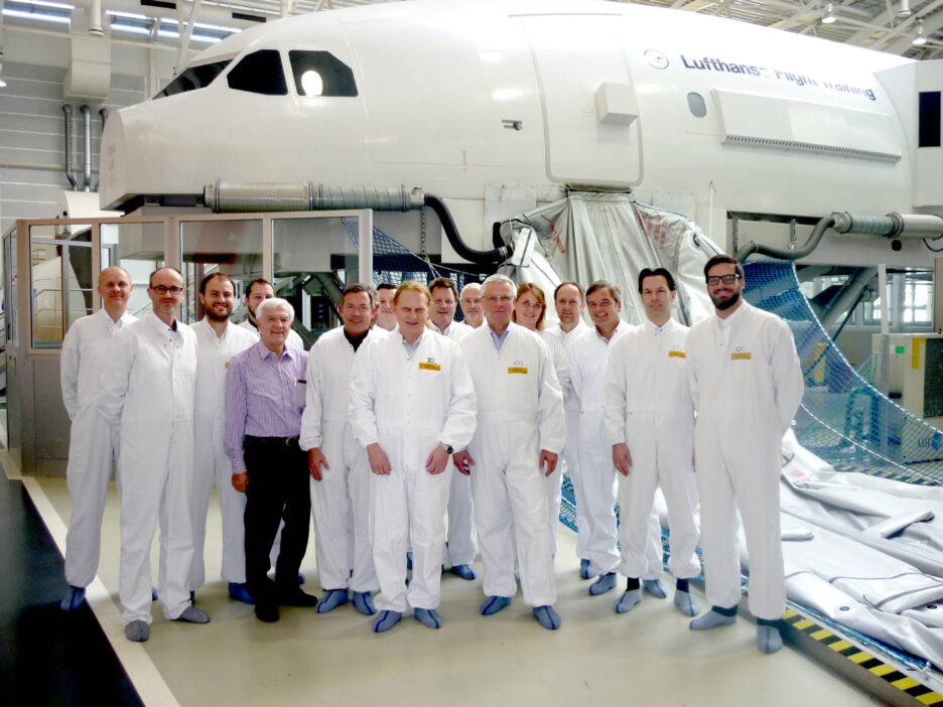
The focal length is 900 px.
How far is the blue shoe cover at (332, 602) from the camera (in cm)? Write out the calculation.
Edge pixels: (316, 605), (349, 598)
Actual span: about 18.4 cm
Span in pixels = sqrt((349 - 316)^2 + (605 - 598)^2) = 34 px
Depth = focal length * actual span / span in pixels = 900 * 18.4 / 34 = 487.1 cm
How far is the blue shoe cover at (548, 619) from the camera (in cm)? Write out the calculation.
Edge pixels: (533, 617), (560, 617)
Actual span: about 13.9 cm
Span in pixels = 560 - 533 = 27 px
Depth = focal length * actual span / span in pixels = 900 * 13.9 / 27 = 463.3 cm
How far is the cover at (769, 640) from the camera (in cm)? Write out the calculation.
Edge pixels: (769, 624), (769, 654)
Actual span: about 14.1 cm
Span in pixels = 654 - 624 = 30 px
Depth = focal length * actual span / span in pixels = 900 * 14.1 / 30 = 423.0 cm
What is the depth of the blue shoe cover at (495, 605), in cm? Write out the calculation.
Edge pixels: (480, 606), (509, 606)
Actual span: about 15.5 cm
Span in pixels = 509 - 480 = 29 px
Depth = focal length * actual span / span in pixels = 900 * 15.5 / 29 = 481.0 cm
